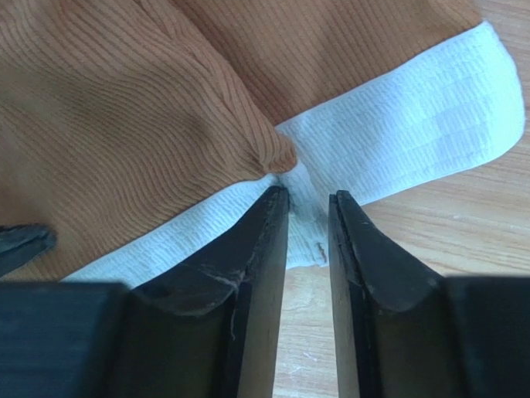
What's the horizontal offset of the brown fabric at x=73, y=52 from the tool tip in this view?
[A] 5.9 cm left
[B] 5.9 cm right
A
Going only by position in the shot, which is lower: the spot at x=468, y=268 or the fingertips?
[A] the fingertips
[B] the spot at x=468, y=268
B
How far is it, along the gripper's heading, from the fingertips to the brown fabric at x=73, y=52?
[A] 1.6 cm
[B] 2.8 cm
A
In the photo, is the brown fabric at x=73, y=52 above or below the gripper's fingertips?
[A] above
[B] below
A
